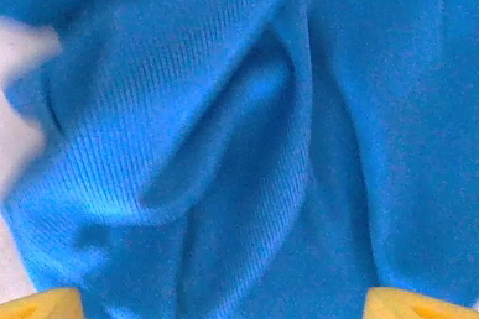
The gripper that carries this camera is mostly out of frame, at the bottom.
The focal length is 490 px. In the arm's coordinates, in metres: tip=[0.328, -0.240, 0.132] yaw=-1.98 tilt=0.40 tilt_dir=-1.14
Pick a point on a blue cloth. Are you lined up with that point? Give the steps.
Blue cloth: at (289, 109)
Spot straight below the gripper: (160, 197)
Gap right in the image: about 0.050 m
Gap up in the image: about 0.028 m
Image right, in the arm's axes = (cos(yaw), sin(yaw)) = (cos(-1.98), sin(-1.98)) = (-0.398, -0.917)
Image up, in the arm's axes = (-sin(yaw), cos(yaw)) = (0.917, -0.398)
Move = gap right * image right + gap up * image up = 0.050 * (-0.398, -0.917) + 0.028 * (0.917, -0.398) = (0.006, -0.057) m
New position = tip + move = (0.328, -0.240) + (0.006, -0.057) = (0.334, -0.297) m
Length of the move = sqrt(0.006^2 + (-0.057)^2) = 0.057 m
Lined up (within 0.02 m)? 0.057 >= 0.02, so no
